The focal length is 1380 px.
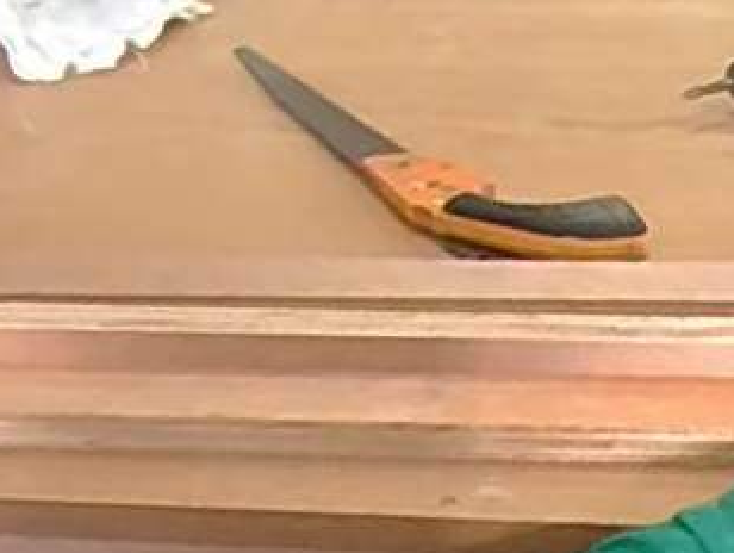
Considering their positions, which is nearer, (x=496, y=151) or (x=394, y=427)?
(x=394, y=427)

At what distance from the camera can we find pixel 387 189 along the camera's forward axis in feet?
2.36

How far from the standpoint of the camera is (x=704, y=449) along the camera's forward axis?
51.4cm

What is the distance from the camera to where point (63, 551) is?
21.98 inches

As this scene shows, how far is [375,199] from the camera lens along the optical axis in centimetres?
72.1

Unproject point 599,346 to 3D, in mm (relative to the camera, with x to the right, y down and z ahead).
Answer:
(92, 28, 542)

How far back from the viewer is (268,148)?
2.684 ft

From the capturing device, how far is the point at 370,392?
1.806 feet

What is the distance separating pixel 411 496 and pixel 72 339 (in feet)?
0.55

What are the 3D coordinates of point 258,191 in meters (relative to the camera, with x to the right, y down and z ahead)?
(-0.057, -0.045, 0.755)

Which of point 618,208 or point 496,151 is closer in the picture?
point 618,208

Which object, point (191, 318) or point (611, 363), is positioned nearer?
point (611, 363)

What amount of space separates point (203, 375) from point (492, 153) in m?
0.27

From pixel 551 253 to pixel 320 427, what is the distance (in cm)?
15.0

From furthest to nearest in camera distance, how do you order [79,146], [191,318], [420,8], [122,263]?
[420,8] > [79,146] > [122,263] > [191,318]

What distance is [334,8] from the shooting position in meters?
0.97

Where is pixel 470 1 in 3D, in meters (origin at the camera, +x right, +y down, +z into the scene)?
(0.075, -0.198, 0.996)

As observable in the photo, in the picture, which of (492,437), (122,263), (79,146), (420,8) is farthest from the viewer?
(420,8)

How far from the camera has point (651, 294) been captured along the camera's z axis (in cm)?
59.9

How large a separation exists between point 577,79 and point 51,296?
436 mm

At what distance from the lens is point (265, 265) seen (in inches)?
25.93

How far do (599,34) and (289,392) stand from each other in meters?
0.47

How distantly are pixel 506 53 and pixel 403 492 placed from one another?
19.64 inches
